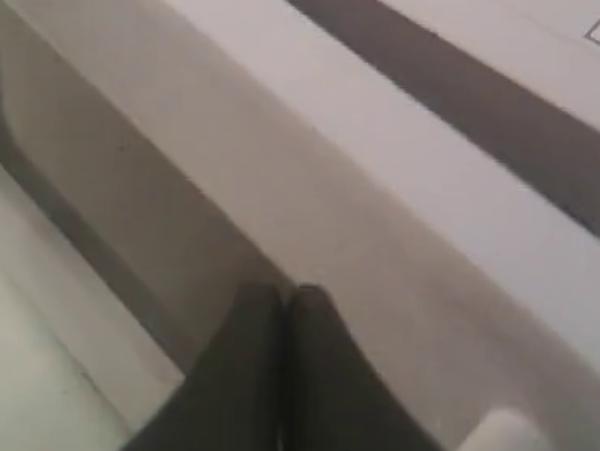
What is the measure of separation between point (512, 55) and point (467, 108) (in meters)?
0.017

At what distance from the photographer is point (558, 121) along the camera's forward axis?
186mm

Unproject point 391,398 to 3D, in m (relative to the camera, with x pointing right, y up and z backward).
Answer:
(0.010, -0.018, -0.088)

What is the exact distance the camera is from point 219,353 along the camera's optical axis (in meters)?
0.095

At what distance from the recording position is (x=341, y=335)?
0.101 metres

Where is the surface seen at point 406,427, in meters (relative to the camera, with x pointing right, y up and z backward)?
(0.010, -0.020, -0.082)

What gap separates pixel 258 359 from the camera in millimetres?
94

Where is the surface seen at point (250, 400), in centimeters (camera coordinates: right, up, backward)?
(-0.5, -1.8, -8.6)

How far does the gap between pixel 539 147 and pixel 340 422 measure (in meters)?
0.130

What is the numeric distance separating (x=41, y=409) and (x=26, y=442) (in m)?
0.015

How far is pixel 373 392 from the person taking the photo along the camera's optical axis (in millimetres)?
88

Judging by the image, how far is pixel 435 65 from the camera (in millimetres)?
199

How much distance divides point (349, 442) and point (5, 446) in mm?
329

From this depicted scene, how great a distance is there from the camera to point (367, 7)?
7.95 inches

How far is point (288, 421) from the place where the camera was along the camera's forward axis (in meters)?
0.097

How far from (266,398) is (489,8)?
0.149 metres

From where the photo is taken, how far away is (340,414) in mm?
83
